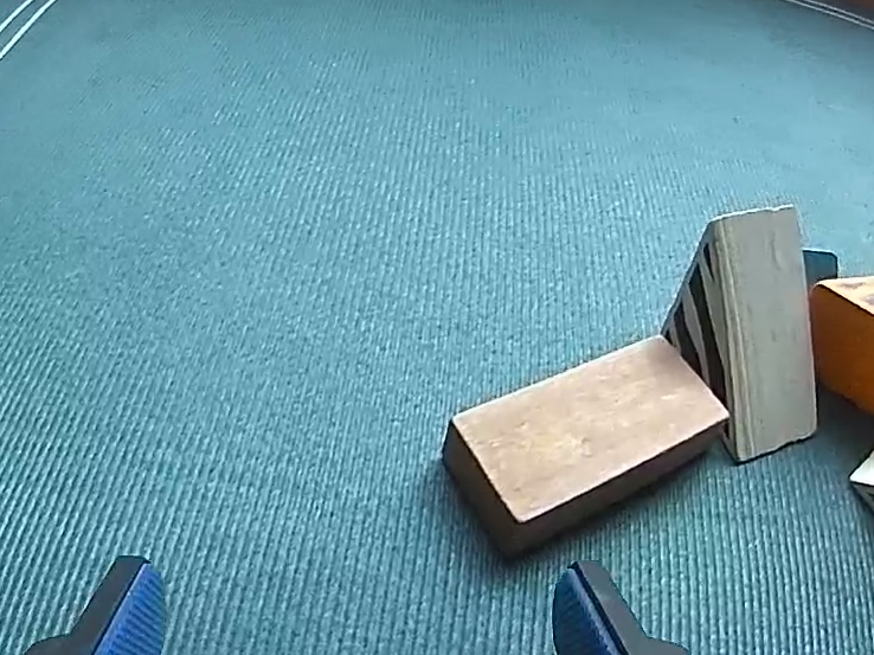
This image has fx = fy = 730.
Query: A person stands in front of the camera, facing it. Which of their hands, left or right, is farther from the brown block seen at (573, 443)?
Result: right
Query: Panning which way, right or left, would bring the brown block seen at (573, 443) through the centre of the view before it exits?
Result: right
